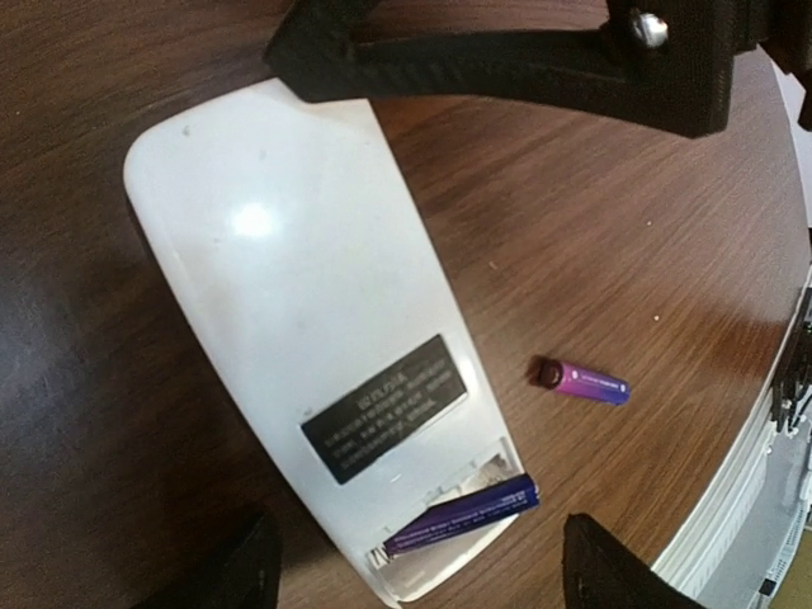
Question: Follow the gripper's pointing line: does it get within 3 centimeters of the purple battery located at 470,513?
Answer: Yes

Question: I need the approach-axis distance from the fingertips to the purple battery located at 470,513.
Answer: Around 0.9 centimeters

